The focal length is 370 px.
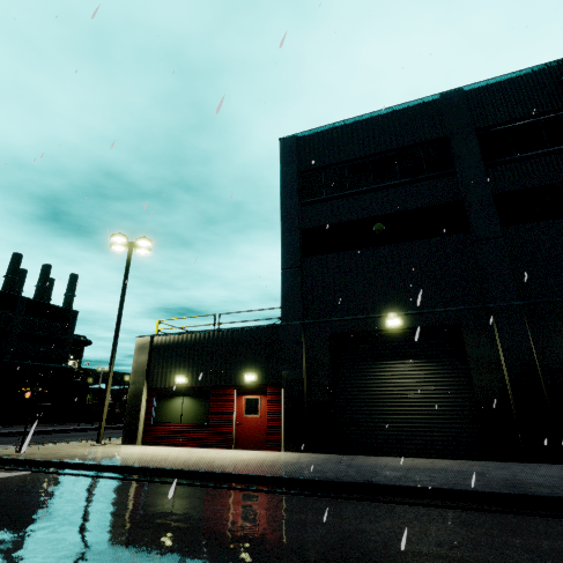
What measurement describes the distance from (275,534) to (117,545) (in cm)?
232

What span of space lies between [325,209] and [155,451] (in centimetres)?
1243

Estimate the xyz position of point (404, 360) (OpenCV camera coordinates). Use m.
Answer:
(4.67, 2.93, 14.58)

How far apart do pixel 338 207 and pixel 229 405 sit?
10.0 m

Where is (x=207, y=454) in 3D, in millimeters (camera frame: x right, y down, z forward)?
(-2679, 6158, 13831)

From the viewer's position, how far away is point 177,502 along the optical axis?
8.09 meters

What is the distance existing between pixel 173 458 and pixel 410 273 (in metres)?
11.0

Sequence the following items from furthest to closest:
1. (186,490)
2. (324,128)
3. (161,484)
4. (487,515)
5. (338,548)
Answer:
1. (324,128)
2. (161,484)
3. (186,490)
4. (487,515)
5. (338,548)

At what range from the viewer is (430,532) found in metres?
6.25

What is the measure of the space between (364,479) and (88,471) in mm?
8114

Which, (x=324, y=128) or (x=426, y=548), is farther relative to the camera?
(x=324, y=128)

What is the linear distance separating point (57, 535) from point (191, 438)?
432 inches

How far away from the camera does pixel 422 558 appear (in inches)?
204

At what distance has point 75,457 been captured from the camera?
13094 mm

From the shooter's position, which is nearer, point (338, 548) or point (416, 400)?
point (338, 548)

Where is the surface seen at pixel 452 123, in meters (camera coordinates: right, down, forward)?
(7.54, -7.04, 15.96)

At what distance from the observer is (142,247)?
20583 mm

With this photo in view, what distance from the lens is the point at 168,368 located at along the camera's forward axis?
59.1ft

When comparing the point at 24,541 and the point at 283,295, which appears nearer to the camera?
the point at 24,541

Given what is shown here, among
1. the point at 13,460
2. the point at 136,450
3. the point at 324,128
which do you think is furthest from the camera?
the point at 324,128

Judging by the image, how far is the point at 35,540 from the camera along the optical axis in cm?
575

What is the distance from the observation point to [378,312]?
15086 millimetres

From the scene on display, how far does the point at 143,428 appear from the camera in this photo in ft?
57.7
